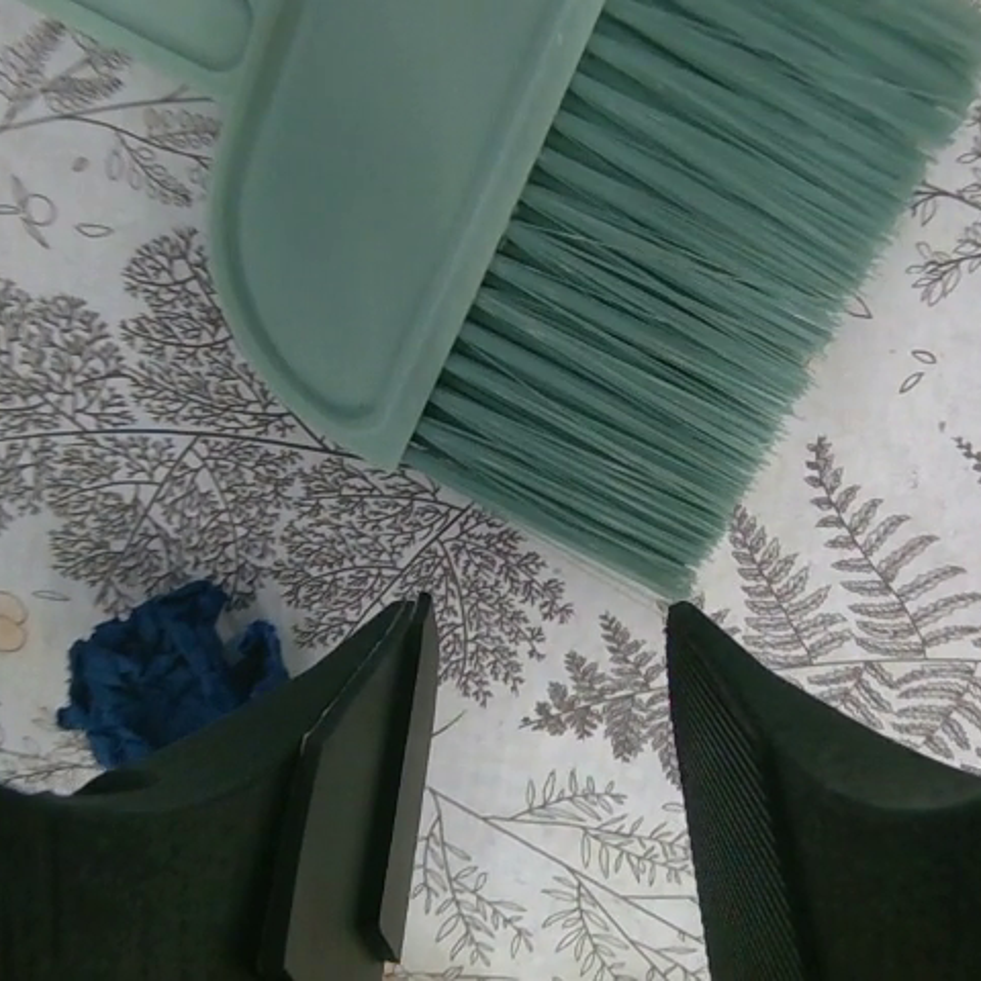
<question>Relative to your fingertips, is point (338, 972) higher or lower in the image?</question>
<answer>Lower</answer>
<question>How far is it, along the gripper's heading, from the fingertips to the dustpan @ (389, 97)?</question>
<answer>Around 7.5 cm</answer>
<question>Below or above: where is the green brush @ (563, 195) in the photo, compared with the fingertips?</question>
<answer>Above</answer>
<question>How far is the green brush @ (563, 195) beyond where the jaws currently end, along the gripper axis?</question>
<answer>Around 6.2 cm</answer>
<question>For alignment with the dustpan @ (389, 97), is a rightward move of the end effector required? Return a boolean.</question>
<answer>False</answer>
